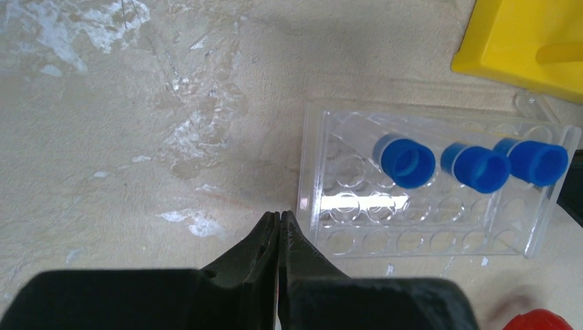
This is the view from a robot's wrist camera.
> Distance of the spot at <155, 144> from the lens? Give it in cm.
around 15 centimeters
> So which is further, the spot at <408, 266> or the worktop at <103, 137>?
the spot at <408, 266>
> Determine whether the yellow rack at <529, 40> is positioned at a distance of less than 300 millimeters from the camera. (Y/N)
Y
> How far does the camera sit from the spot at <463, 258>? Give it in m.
around 0.20 meters
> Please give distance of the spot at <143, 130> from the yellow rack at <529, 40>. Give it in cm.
around 20 centimeters
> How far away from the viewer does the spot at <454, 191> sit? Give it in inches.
around 7 inches
